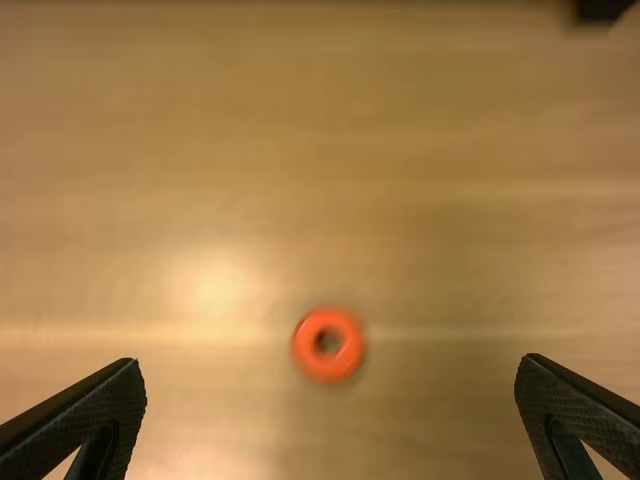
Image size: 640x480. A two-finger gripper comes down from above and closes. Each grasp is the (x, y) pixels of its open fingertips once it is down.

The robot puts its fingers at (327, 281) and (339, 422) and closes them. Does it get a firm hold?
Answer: Yes

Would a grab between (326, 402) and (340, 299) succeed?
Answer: Yes

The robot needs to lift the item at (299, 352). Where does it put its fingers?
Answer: [[276, 340], [378, 353]]

